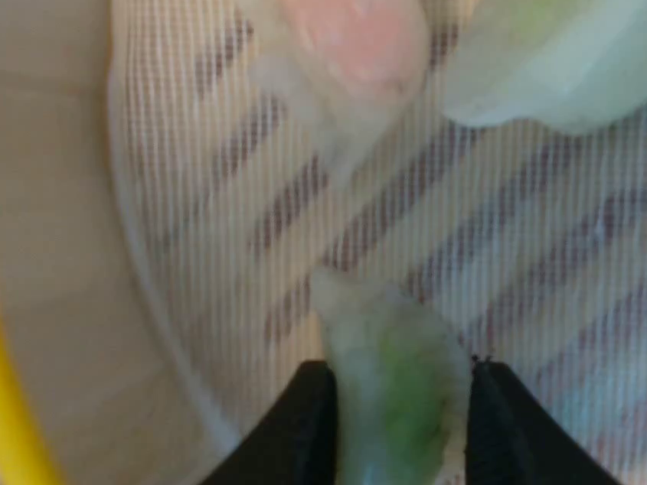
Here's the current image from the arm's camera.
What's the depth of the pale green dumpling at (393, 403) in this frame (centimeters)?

It's about 11.0 centimeters away.

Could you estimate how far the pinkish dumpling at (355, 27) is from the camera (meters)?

Roughly 0.107 meters.

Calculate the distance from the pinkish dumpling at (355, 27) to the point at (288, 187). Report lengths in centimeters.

Close to 2.8 centimeters.

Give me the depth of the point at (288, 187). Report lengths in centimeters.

It's about 11.7 centimeters away.

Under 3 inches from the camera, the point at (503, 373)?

Nope.

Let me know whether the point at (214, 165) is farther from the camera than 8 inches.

Nope.

